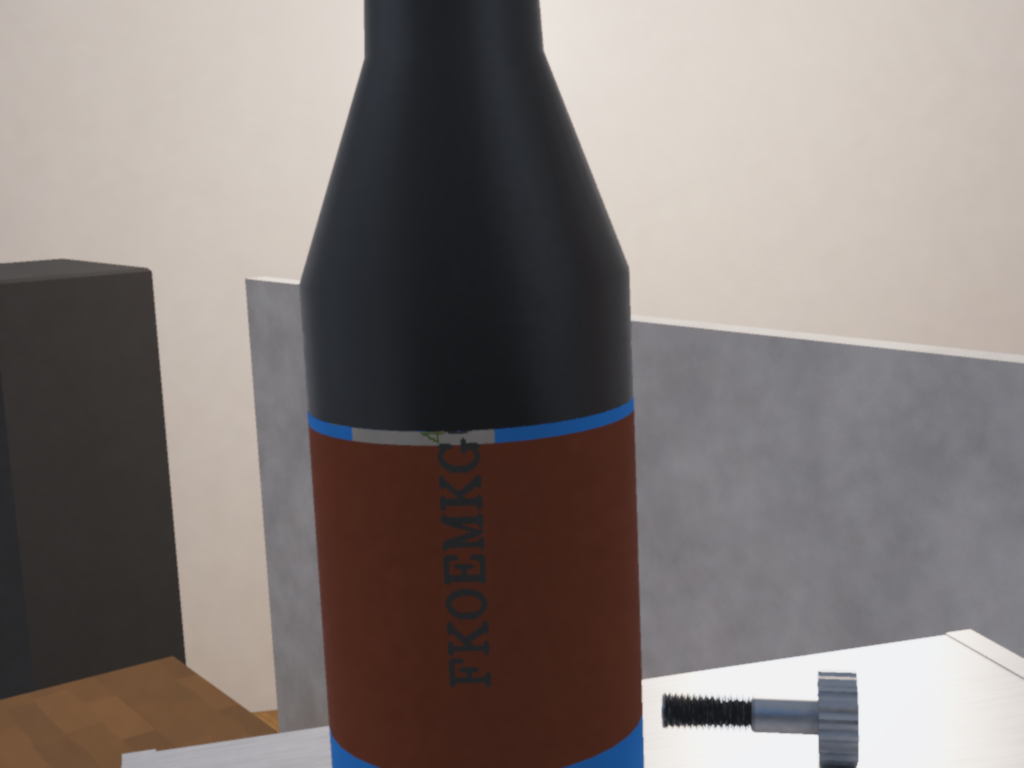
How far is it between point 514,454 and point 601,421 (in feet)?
0.059

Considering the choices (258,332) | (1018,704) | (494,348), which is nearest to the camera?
(494,348)

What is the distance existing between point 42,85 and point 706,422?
2478mm

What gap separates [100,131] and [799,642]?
2.520 meters

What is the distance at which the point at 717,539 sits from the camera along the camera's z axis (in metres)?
0.813

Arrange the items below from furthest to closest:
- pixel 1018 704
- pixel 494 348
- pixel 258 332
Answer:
pixel 258 332 → pixel 1018 704 → pixel 494 348

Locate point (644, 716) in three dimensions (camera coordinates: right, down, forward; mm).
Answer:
(38, 95, 386)

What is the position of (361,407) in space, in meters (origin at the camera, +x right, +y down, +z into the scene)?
(-0.025, 0.004, 0.226)

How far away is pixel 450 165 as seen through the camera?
0.723ft

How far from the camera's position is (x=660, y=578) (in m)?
0.862

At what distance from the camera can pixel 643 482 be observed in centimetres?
86.4

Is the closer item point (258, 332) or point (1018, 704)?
point (1018, 704)

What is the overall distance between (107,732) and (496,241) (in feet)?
3.368

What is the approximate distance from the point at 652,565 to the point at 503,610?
65.2 cm

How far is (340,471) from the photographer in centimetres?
23.2

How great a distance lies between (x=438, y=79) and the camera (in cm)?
22.3

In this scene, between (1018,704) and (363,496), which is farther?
(1018,704)

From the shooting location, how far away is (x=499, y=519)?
0.223m

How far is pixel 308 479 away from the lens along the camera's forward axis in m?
1.265

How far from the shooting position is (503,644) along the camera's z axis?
0.227 meters

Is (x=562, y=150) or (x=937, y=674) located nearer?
(x=562, y=150)

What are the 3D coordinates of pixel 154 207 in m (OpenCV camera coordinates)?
(-0.791, -0.391, 2.989)

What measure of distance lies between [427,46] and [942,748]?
9.41 inches
